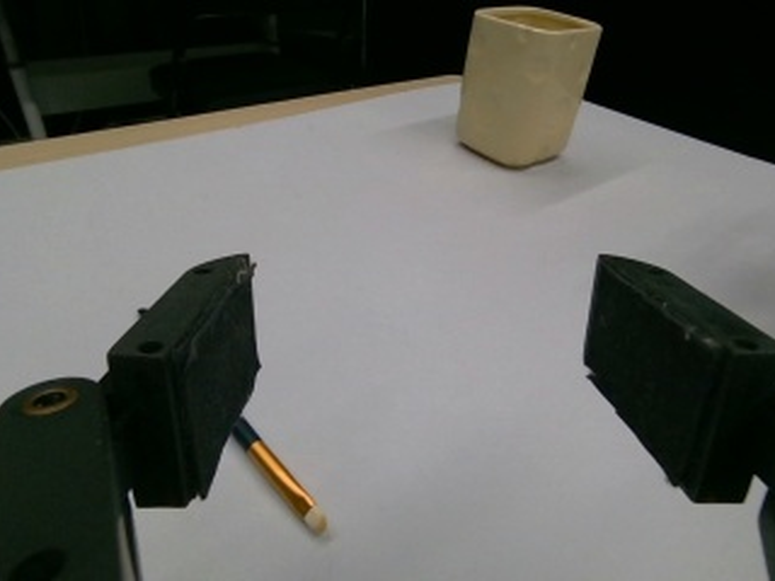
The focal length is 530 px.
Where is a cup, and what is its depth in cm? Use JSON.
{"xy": [531, 42], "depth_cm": 38.4}
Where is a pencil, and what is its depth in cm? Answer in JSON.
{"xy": [277, 475], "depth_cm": 19.5}
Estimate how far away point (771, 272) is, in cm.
35.6
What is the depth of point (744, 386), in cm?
7.2
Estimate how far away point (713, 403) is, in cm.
7.4
